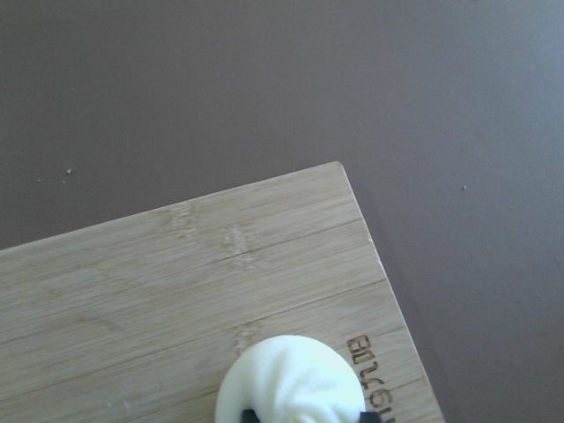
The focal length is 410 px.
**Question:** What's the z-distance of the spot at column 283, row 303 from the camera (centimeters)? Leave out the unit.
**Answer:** 18.5

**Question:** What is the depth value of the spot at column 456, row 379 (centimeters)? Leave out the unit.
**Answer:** 19.4

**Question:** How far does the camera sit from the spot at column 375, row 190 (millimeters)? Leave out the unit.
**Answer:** 224

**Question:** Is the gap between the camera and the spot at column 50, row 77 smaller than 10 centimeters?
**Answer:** Nope.

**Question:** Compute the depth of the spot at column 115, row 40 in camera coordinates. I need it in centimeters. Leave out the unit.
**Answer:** 24.6

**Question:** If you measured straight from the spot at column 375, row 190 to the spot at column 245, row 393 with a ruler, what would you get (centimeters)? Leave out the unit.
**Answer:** 12.5

